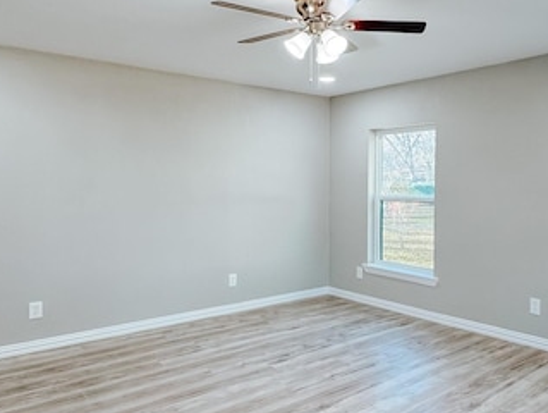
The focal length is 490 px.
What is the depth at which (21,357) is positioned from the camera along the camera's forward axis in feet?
14.1

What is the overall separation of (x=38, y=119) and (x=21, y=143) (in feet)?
0.76

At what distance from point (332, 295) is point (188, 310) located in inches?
67.6

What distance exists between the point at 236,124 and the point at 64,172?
1654 mm

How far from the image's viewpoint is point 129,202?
15.6ft

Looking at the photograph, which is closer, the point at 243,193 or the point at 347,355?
the point at 347,355

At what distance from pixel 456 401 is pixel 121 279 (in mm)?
3063

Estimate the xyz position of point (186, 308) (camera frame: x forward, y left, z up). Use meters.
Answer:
(5.07, 0.79, -0.97)

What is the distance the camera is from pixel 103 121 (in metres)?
4.60

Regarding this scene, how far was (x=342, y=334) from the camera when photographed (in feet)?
14.4

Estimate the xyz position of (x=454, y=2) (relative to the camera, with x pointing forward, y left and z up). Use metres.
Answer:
(2.68, -1.05, 1.19)

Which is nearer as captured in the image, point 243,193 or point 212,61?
point 212,61

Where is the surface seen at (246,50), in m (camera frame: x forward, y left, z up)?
(3.93, 0.19, 1.23)

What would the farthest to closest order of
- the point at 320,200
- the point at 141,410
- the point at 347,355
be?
1. the point at 320,200
2. the point at 347,355
3. the point at 141,410

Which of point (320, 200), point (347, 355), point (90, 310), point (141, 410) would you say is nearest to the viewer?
point (141, 410)

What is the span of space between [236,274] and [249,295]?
28 centimetres

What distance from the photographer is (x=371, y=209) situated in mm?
5449

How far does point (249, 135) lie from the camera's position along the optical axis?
17.6 feet

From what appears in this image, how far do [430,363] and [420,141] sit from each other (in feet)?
7.57

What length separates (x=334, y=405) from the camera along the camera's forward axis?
306cm

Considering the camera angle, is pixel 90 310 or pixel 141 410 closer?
pixel 141 410

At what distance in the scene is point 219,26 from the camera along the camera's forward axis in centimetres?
337

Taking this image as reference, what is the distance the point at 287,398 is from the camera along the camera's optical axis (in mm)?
3203
